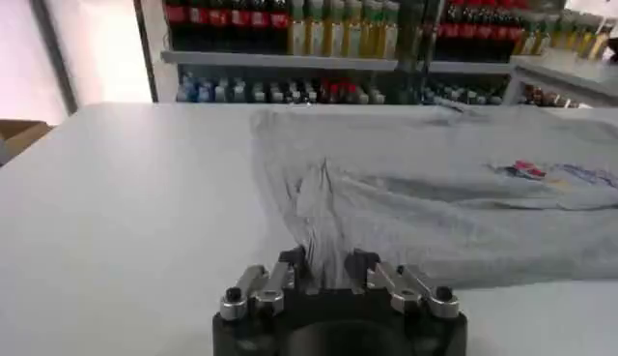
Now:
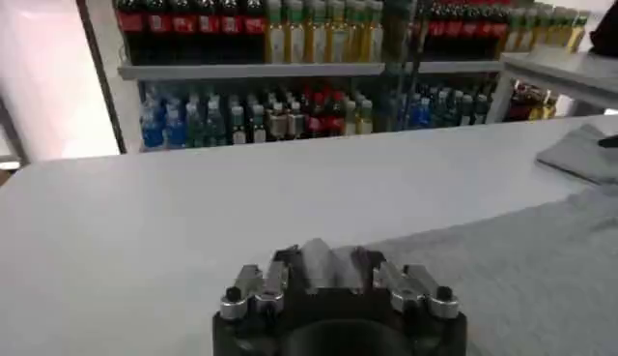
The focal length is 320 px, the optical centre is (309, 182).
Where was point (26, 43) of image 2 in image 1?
[92, 31]
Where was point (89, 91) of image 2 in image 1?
[138, 75]
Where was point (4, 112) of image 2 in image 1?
[69, 90]
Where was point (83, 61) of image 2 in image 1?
[135, 48]
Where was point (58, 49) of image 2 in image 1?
[116, 38]
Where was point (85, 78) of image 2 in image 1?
[135, 64]
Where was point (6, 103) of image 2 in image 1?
[71, 82]
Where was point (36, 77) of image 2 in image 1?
[96, 61]
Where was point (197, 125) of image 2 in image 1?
hidden
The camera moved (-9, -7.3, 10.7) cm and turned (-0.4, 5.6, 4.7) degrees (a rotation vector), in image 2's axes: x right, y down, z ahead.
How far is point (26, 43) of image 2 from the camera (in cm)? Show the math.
Match in image 1: (92, 31)
Lens distortion: small
With the camera's turn undone = (92, 31) rotated by (0.4, -5.6, -4.7) degrees = (29, 37)
Disparity in y = 37 - 43 = -6 px, too small to triangulate
Estimated depth: about 135.2 cm
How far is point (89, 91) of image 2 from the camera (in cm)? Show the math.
Match in image 1: (138, 75)
Lens distortion: small
With the camera's turn undone = (138, 75) rotated by (0.4, -5.6, -4.7) degrees = (86, 82)
Disparity in y = 82 - 91 = -9 px, too small to triangulate
Estimated depth: about 151.1 cm
